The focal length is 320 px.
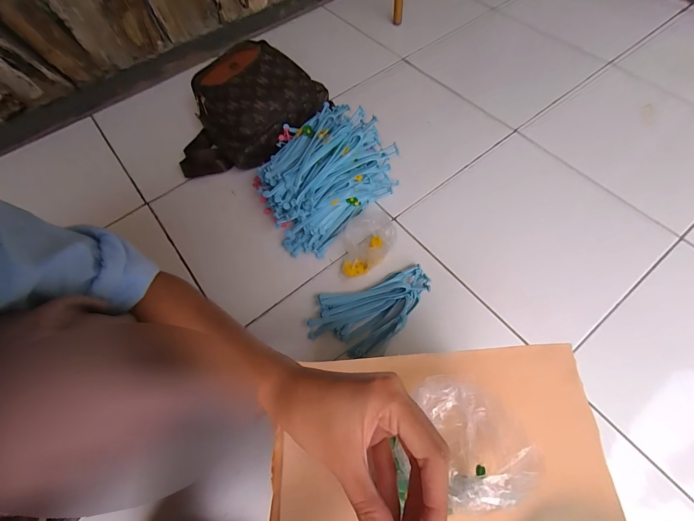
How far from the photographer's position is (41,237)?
226 millimetres

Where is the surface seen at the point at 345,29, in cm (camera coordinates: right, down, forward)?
(-0.5, -71.1, 100.2)

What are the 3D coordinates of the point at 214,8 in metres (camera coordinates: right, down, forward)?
(-0.355, -0.678, 0.873)

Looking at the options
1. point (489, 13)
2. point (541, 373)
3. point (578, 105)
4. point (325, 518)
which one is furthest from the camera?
point (489, 13)

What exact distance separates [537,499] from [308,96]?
2.357ft

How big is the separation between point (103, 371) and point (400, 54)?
39.90 inches

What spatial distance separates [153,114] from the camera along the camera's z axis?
0.844 metres

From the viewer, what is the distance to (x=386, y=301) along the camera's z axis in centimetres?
58.9

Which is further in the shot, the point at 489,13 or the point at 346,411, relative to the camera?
the point at 489,13

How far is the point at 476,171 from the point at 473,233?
0.515 ft

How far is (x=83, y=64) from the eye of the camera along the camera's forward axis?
2.552 feet

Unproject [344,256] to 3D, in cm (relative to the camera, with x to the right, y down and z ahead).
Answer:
(-0.6, -0.8, 64.4)

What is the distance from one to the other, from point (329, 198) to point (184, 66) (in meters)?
0.631

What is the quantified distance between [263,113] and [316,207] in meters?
0.243

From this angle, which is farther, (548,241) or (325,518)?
(548,241)

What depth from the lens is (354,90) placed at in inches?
35.17

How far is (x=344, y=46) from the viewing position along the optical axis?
1.035m

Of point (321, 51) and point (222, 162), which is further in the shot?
point (321, 51)

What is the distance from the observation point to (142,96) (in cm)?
84.7

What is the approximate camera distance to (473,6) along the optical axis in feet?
3.299

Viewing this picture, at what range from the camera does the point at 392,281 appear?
593mm

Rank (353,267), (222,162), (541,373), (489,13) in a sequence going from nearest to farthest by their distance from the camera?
(541,373), (353,267), (222,162), (489,13)

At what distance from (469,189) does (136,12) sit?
0.913 meters
